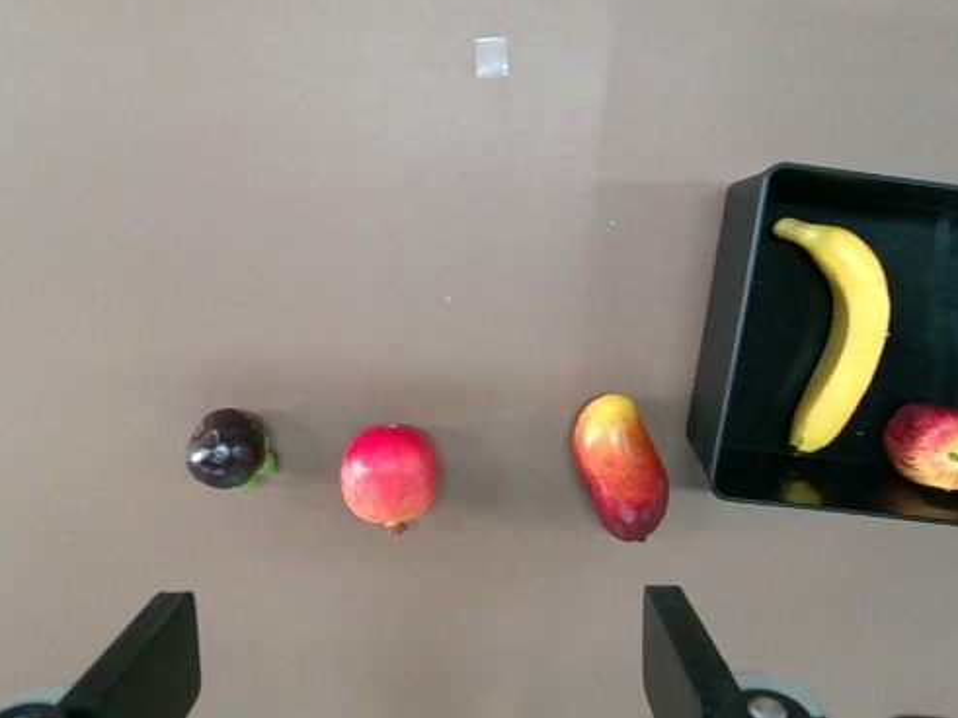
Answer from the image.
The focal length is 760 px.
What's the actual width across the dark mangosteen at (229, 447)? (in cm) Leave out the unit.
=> 6.3
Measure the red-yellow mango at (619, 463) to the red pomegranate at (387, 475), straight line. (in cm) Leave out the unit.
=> 17.8
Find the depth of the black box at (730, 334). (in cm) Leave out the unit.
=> 54.1
